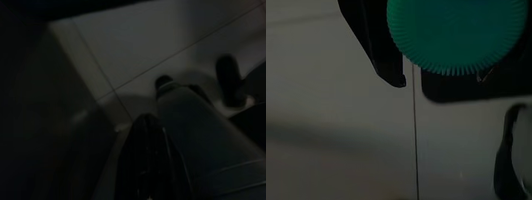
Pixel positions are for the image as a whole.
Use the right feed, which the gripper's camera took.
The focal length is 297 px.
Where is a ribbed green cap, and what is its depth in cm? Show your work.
Pixel: (458, 1)
Edges: (387, 3), (528, 3)
Size in the image = 528 - 387 = 141 px
Physical size: about 3.3 cm
Depth = focal length * physical size / size in the image = 297 * 3.3 / 141 = 7.0 cm
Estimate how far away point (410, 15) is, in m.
0.071
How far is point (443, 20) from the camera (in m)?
0.072
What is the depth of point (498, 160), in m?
0.585
